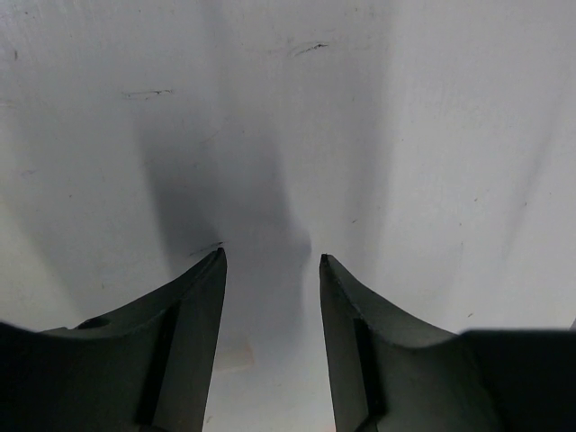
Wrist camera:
The spot at (x=417, y=285) lies at roughly 22 cm from the camera.
In this photo, of the spot at (x=473, y=184) and the spot at (x=183, y=247), the more distant one is the spot at (x=473, y=184).
The camera is separated from the spot at (x=84, y=317) by 15 cm.
The camera is separated from the spot at (x=143, y=159) by 12 cm.
The estimated depth of the spot at (x=561, y=194) from the camera is 22 cm.
